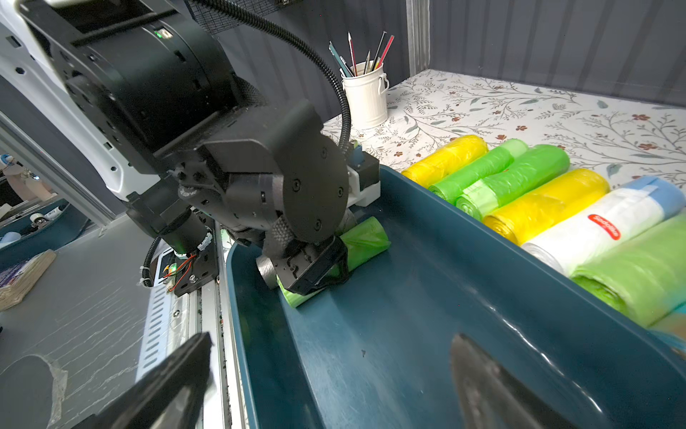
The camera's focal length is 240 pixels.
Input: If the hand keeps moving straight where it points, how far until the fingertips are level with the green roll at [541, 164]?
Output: ~9.3in.
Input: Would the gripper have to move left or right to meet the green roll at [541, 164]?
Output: Right.
